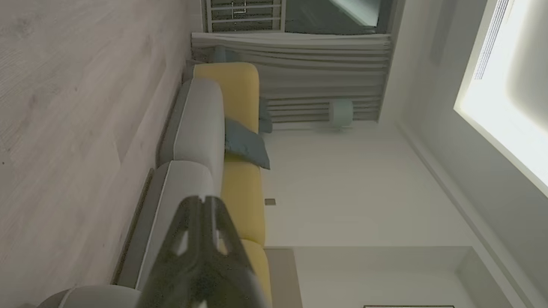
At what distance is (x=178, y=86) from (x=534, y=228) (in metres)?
2.85

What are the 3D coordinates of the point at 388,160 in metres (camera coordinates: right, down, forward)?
(1.165, 0.070, 4.047)

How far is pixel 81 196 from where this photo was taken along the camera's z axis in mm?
1071

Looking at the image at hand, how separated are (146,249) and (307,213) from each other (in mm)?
1935

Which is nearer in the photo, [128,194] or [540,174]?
[128,194]

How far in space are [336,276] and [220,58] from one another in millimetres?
2314

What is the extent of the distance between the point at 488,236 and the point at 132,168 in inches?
114.32

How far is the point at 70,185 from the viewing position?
0.99m

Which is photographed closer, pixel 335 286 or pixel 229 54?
pixel 335 286

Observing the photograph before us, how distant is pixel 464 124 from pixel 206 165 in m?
2.81

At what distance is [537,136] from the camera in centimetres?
327.9

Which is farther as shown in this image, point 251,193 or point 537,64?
point 537,64

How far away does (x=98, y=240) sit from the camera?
119.6cm

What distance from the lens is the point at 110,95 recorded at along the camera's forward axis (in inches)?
53.16

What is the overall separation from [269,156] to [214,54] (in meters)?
1.20

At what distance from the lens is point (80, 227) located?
1.05m

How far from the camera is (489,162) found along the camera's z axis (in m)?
3.42

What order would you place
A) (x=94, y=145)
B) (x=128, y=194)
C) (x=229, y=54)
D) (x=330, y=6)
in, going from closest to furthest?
(x=94, y=145)
(x=128, y=194)
(x=229, y=54)
(x=330, y=6)

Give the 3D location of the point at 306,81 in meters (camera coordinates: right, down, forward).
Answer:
(0.345, -0.840, 4.335)

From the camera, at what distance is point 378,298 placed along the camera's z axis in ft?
9.67

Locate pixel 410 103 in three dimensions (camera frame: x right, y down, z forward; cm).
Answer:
(155.4, -59.5, 456.9)

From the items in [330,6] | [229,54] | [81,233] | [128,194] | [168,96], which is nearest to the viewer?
[81,233]

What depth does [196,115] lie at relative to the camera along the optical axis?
2425 mm
